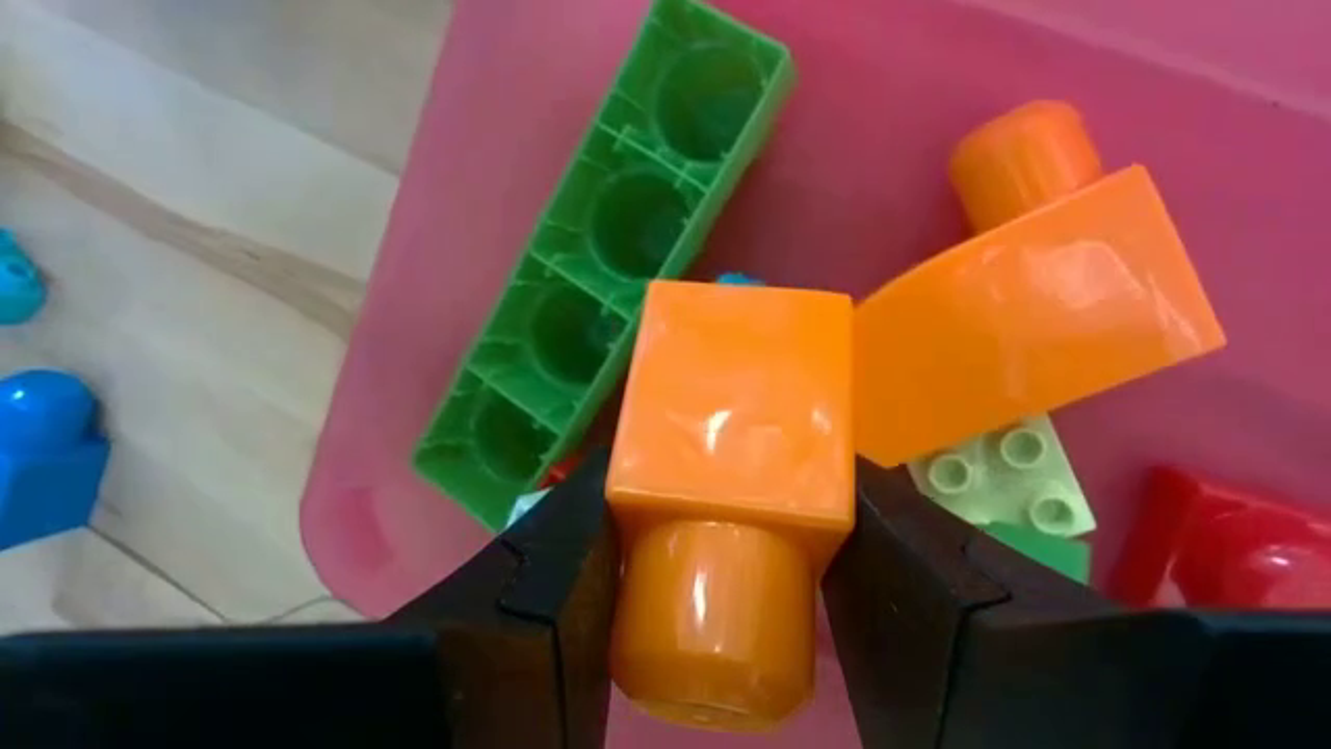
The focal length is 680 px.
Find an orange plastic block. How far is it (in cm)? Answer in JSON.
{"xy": [733, 458], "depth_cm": 8.6}
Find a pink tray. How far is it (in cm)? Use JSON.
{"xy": [1198, 94], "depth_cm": 14.9}
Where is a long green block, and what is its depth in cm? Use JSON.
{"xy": [681, 125], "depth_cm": 15.2}
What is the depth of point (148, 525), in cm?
25.0
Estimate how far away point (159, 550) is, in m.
0.25
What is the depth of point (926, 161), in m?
0.17
